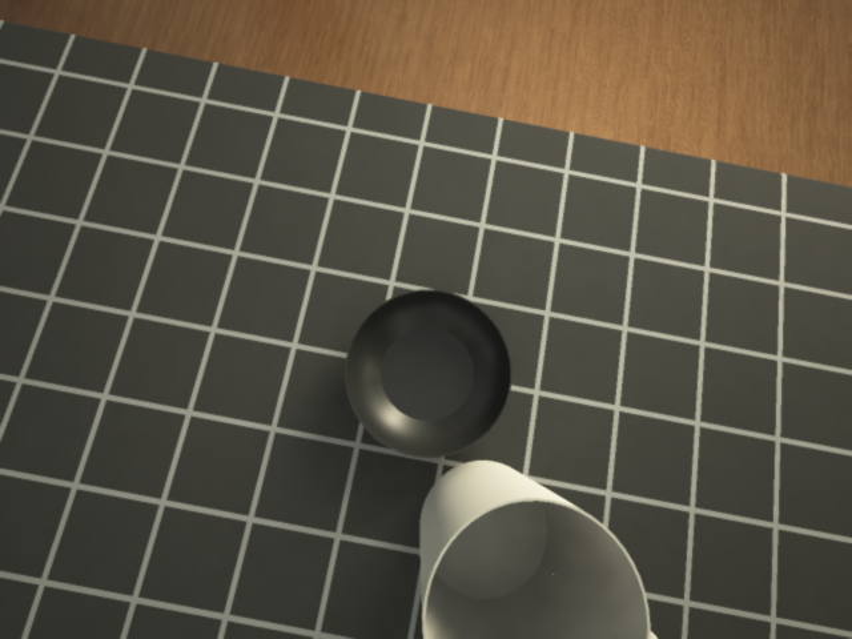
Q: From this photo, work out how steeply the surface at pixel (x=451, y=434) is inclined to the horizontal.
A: 44 degrees
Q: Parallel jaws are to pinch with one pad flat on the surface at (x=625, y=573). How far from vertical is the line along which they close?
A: 89 degrees
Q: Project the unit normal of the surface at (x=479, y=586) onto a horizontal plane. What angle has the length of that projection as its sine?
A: 0 degrees
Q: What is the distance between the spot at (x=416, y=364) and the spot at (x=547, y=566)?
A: 15.4 cm
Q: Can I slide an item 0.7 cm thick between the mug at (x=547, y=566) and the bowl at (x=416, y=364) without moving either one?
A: yes
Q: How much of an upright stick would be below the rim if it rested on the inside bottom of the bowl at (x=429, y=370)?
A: 2.6 cm
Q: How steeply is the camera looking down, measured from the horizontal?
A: 79 degrees
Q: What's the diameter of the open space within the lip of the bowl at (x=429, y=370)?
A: 10.7 cm
